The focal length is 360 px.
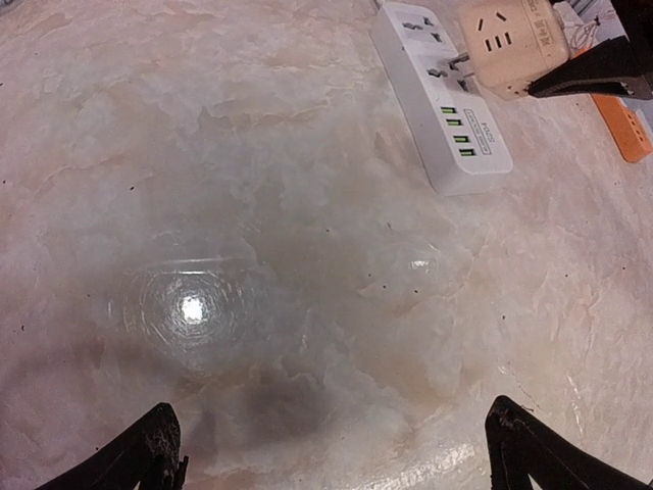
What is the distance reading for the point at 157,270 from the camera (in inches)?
6.44

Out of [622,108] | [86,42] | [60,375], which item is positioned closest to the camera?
[60,375]

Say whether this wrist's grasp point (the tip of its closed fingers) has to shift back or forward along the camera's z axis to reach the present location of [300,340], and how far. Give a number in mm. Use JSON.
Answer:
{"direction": "forward", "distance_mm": 77}

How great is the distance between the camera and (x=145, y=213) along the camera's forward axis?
17.0cm

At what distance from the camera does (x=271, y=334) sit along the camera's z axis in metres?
0.169

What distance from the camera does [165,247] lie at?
16.8cm

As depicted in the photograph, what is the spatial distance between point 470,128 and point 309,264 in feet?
0.431

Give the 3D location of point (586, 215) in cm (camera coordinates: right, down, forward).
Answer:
(22.8, -2.6, 26.1)

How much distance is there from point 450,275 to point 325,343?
0.278 feet

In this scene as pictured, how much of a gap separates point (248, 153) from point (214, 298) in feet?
0.272

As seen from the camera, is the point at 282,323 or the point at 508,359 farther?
the point at 508,359

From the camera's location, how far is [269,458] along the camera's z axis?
149mm

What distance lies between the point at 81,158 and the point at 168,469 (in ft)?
0.562

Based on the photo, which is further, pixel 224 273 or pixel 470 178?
pixel 470 178

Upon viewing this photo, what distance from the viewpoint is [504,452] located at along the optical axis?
3.18 inches

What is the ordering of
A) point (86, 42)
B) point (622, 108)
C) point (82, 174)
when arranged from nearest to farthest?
point (82, 174) < point (86, 42) < point (622, 108)

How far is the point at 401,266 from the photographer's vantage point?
0.197 m

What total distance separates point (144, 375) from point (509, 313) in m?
0.211

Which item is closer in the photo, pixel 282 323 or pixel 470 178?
pixel 282 323

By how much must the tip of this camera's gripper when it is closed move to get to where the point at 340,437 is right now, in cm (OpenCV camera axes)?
(0.5, 4.3, 6.6)

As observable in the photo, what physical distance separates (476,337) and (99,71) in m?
0.294

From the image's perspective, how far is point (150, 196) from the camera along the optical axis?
17.4cm

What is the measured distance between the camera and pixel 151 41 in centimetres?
20.5

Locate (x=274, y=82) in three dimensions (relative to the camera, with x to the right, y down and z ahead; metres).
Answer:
(-0.034, -0.106, 0.217)

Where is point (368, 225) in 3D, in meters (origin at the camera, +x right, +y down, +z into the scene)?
(0.023, -0.011, 0.200)

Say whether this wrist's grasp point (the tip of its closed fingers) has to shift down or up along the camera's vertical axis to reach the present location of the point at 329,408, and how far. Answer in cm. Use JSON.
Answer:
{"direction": "down", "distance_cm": 2.9}

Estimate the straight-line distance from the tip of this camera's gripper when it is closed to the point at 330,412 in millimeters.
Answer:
75
